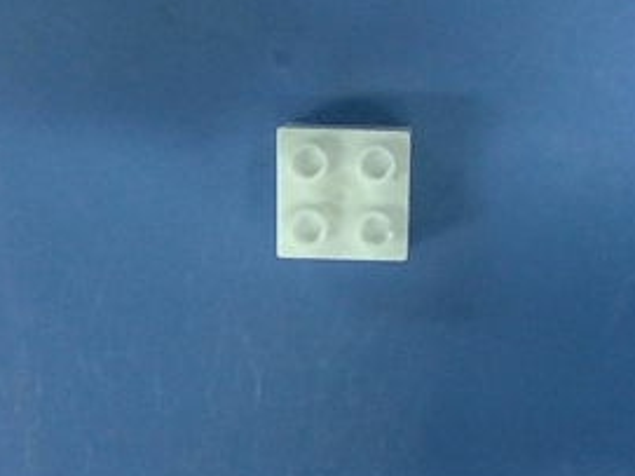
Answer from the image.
1. In this picture, how far from the camera is pixel (380, 409)? Reply in plain English.
Looking through the camera, pixel (380, 409) is about 29.5 centimeters away.
2. In this picture, how far from the camera is pixel (237, 289)? Reply in plain English.
Looking through the camera, pixel (237, 289) is about 29.3 centimeters away.
3. In this picture, how far from the camera is pixel (622, 26)? Reply in plain English.
Looking through the camera, pixel (622, 26) is about 26.9 centimeters away.
4. In this picture, how far from the camera is pixel (223, 216)? Reply in plain English.
Looking through the camera, pixel (223, 216) is about 29.0 centimeters away.
5. In this picture, how far from the camera is pixel (148, 338)? Reply in plain English.
Looking through the camera, pixel (148, 338) is about 29.8 centimeters away.
6. In this picture, how far from the camera is pixel (519, 266)? Reply in plain English.
Looking through the camera, pixel (519, 266) is about 28.3 centimeters away.
7. Say the depth of pixel (584, 113). Reply in plain English.
Pixel (584, 113) sits 27.4 centimeters from the camera.
8. What is the true 3D distance from pixel (622, 26) to pixel (584, 113)? Reply in plain English.
Straight-line distance, pixel (622, 26) to pixel (584, 113): 2.3 centimeters.
